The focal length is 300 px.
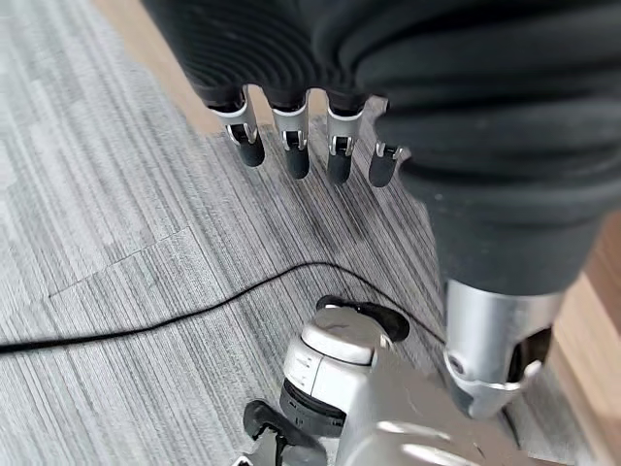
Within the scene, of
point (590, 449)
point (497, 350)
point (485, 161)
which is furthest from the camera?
point (590, 449)

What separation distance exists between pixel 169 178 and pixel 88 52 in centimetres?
33.8

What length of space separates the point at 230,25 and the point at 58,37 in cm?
90.7

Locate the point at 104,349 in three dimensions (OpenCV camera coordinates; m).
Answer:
(-0.412, 0.195, 0.594)

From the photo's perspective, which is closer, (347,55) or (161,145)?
(347,55)

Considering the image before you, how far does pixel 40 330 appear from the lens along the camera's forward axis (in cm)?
59.8

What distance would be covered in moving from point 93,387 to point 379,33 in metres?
0.755

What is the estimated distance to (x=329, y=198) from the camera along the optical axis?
2.017ft

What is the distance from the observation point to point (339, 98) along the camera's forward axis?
130 millimetres

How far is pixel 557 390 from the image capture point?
56.9cm

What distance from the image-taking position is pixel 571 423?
561mm

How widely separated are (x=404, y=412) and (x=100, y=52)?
87.1cm

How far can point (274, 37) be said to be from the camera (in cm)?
6.8

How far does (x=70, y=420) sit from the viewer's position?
0.581 metres

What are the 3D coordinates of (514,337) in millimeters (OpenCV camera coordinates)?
(44, 19, 68)

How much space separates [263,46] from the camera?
7.2 cm

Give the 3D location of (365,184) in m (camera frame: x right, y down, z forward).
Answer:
(0.099, -0.132, 0.616)

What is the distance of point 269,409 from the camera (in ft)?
1.891

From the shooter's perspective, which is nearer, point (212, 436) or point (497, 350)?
point (497, 350)

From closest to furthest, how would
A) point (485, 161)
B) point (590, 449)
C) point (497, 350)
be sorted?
point (485, 161) → point (497, 350) → point (590, 449)

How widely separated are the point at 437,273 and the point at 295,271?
0.914ft

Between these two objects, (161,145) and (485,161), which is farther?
(161,145)

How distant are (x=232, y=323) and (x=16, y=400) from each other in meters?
0.443
